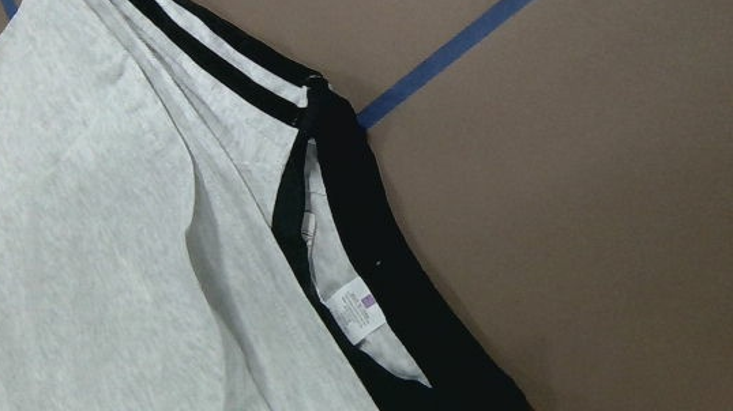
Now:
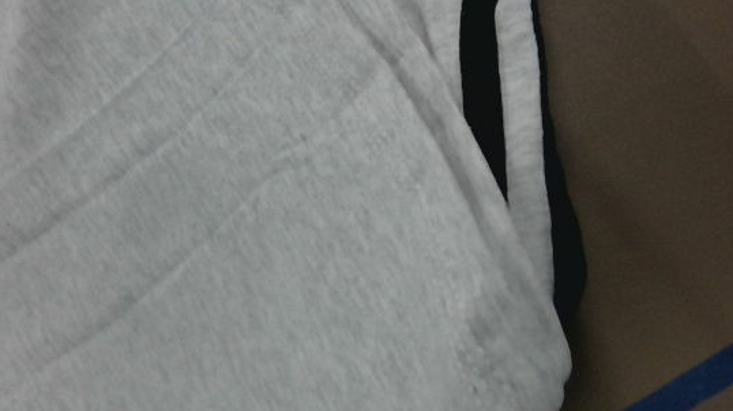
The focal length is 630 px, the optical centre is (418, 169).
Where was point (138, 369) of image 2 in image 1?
out of view
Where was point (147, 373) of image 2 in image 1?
out of view
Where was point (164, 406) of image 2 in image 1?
out of view
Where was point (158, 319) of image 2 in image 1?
out of view
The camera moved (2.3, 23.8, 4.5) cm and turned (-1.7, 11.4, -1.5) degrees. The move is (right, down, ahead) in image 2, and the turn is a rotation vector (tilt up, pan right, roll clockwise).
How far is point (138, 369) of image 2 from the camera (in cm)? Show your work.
In image 1: out of view, so can't triangulate
Depth ≈ 21.4 cm
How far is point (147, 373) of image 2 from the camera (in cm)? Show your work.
In image 1: out of view, so can't triangulate
Depth ≈ 21.3 cm
